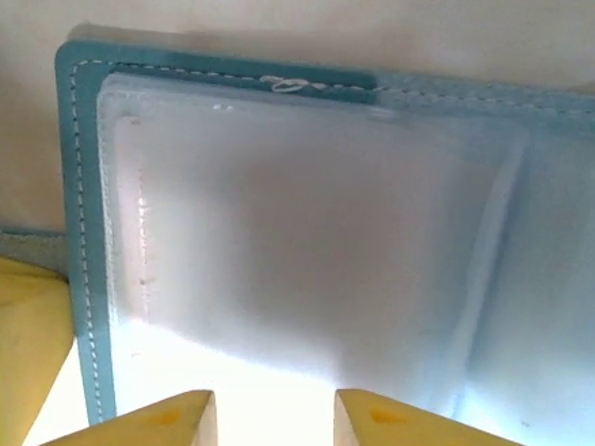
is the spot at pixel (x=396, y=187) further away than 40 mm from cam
Yes.
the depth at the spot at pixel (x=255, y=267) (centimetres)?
10.2 cm.
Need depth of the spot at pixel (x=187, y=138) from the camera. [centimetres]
9.4 cm.
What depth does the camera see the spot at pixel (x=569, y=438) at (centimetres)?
10.6 cm.
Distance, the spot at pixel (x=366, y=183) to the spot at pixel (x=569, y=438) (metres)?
0.065 m.
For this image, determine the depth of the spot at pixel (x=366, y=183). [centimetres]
9.3 cm.
